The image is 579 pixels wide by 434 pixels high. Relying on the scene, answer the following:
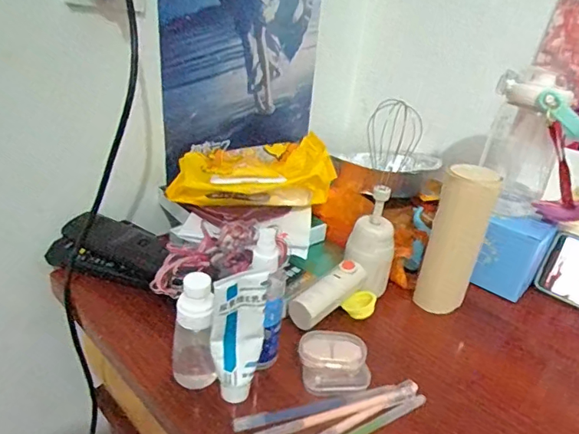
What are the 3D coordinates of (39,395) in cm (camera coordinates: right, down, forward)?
(-34.2, 24.4, 67.2)

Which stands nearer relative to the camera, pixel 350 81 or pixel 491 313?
pixel 491 313

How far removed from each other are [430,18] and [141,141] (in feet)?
1.546

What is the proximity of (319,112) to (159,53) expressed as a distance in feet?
1.058

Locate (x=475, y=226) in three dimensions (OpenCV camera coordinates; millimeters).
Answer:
(195, 10, 509)

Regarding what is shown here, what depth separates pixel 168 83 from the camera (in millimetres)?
598

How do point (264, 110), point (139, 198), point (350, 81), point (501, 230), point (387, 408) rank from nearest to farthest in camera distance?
point (387, 408), point (501, 230), point (139, 198), point (264, 110), point (350, 81)

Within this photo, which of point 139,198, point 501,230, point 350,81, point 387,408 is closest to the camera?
point 387,408

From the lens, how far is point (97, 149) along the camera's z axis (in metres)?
0.620

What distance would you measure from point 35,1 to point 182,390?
1.207 ft

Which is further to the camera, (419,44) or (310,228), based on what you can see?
(419,44)

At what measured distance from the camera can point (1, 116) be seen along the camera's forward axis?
1.340 ft

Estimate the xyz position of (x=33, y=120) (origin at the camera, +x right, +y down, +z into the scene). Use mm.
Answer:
(-249, -94, 478)

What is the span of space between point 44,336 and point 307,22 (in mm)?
569

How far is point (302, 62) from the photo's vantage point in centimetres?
75.0

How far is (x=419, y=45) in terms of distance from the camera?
29.98 inches

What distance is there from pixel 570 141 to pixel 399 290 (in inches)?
12.52

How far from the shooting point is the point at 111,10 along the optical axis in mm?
504

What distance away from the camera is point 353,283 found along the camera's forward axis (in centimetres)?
53.3

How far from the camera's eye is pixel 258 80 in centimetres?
70.0

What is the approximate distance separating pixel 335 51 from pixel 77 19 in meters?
0.410

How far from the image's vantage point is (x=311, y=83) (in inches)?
30.88
